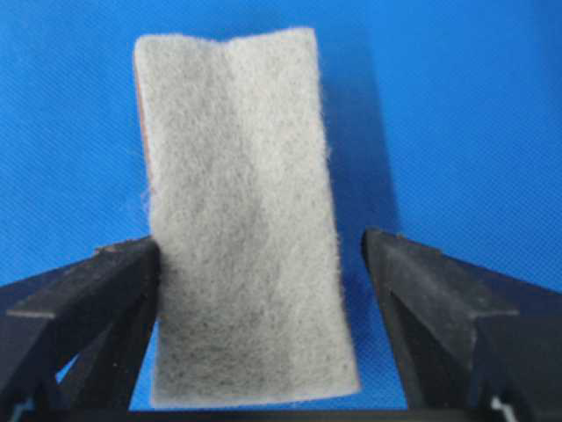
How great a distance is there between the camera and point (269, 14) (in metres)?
0.198

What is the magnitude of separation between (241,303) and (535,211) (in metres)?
0.104

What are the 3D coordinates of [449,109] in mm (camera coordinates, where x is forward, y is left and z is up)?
(196, -59, 38)

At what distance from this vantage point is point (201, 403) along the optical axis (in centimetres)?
16.1

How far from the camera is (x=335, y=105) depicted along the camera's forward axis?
0.195 metres

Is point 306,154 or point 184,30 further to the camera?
point 184,30

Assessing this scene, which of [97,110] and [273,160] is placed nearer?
[273,160]

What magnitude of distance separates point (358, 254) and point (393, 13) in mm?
87

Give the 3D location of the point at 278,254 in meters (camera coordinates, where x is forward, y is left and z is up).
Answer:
(0.148, 0.000, -0.009)

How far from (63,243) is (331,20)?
11.8 cm

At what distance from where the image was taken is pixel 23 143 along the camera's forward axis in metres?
0.190

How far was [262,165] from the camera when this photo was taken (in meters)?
0.153

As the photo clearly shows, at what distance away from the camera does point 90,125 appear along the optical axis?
0.191 metres

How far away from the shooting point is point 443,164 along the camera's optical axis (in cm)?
19.2

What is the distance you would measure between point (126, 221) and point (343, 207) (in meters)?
0.071

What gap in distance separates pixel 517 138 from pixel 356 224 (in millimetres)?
64

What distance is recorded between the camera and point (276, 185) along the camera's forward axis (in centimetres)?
15.1

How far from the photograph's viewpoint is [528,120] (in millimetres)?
196

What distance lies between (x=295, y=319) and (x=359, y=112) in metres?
0.081

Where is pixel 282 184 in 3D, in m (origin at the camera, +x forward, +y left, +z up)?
(0.151, -0.001, 0.009)
